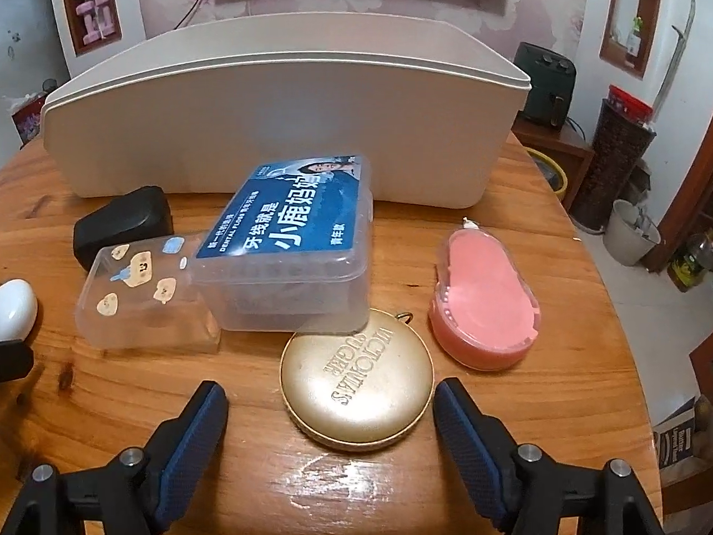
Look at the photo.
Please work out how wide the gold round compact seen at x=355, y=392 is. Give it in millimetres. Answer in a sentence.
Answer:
The estimated width of the gold round compact seen at x=355, y=392 is 50 millimetres.
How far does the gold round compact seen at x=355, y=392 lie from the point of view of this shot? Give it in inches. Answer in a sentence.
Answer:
The distance from the camera to the gold round compact seen at x=355, y=392 is 4.1 inches.
